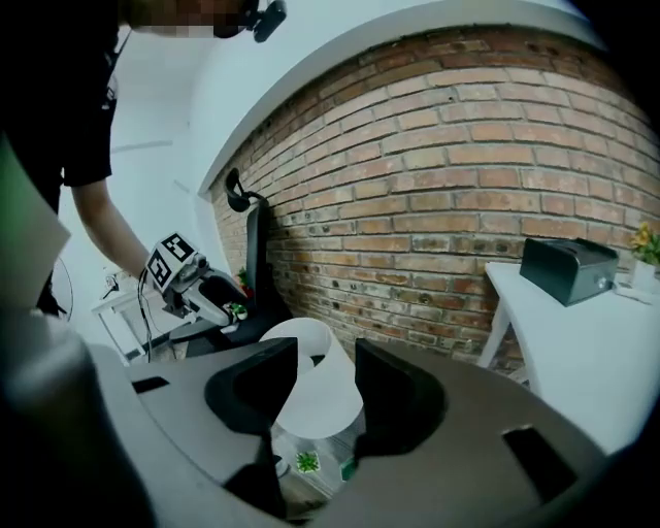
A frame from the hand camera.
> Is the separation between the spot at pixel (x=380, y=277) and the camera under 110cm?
yes
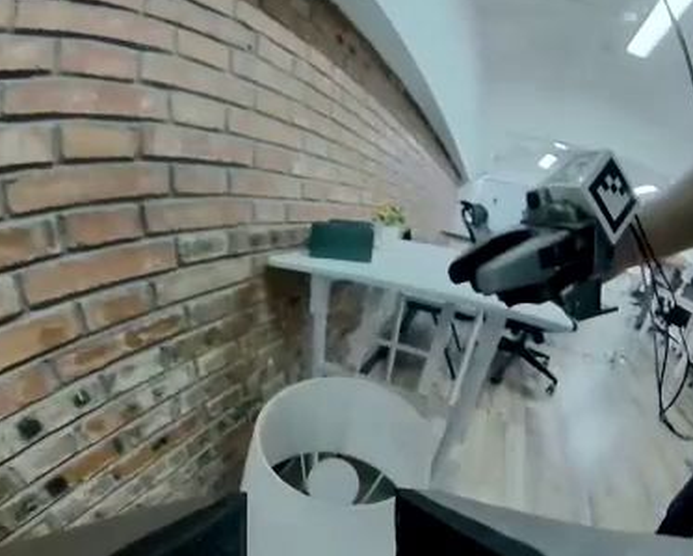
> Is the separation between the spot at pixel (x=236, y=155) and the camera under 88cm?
yes
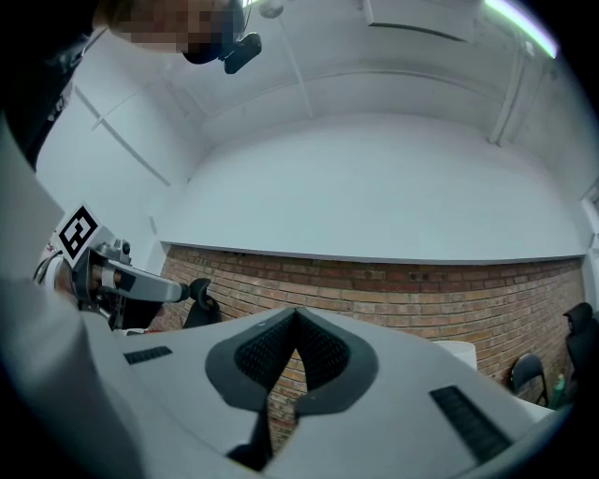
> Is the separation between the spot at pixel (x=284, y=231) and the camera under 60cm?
no
